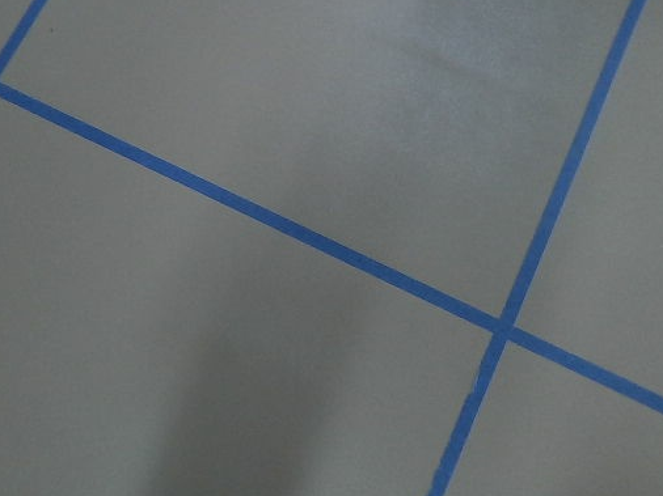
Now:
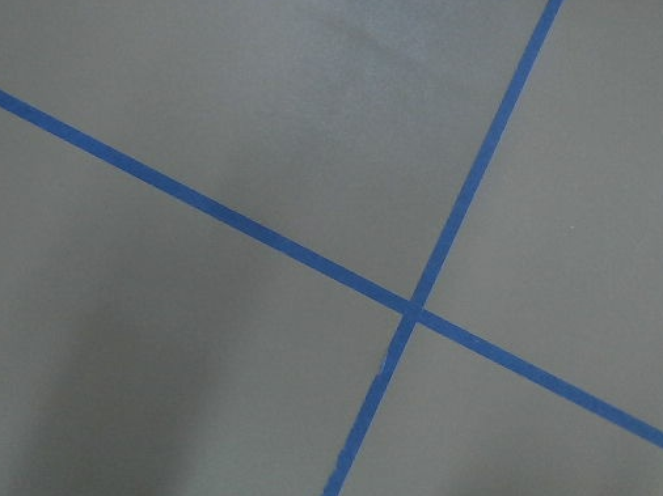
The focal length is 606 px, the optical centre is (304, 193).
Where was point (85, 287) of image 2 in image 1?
[185, 311]
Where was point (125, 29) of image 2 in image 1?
[211, 69]
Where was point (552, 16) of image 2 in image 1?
[633, 23]
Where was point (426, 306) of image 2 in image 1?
[517, 324]
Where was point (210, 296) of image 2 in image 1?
[300, 317]
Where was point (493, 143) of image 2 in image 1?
[577, 155]
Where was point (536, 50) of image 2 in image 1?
[618, 58]
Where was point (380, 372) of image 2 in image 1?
[472, 390]
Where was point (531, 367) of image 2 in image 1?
[632, 384]
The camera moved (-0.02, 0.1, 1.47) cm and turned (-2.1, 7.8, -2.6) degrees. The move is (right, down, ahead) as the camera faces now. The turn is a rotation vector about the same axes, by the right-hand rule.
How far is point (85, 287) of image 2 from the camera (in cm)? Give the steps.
Same point in image 1: (185, 311)
Lens distortion: small
Without the rotation = (185, 311) rotated by (2.1, -7.8, 2.6) degrees = (93, 284)
Disparity in x = 93 - 85 = 8 px, too small to triangulate
Depth ≈ 37.9 cm
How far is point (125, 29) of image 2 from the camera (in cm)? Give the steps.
Same point in image 1: (211, 69)
Lens distortion: small
Without the rotation = (211, 69) rotated by (2.1, -7.8, 2.6) degrees = (130, 35)
Disparity in y = 35 - 29 = 6 px, too small to triangulate
Depth ≈ 40.9 cm
